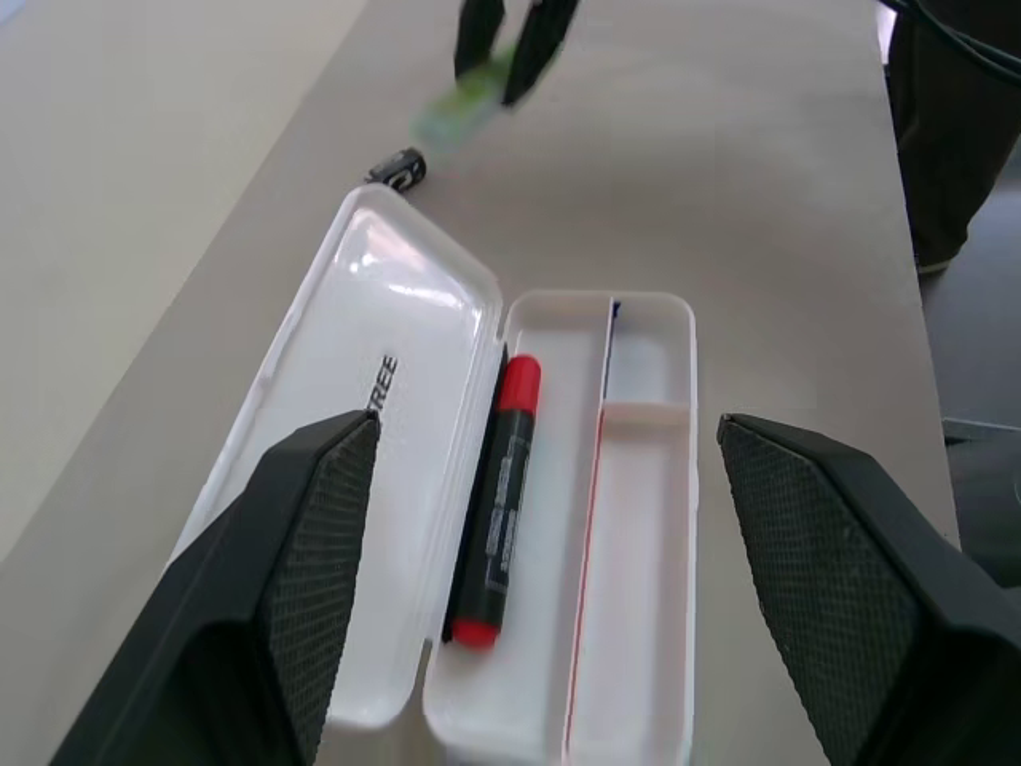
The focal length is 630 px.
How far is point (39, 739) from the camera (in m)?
0.233
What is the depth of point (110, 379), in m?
0.337
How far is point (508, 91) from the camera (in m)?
0.280
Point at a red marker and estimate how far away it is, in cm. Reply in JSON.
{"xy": [490, 549], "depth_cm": 22.9}
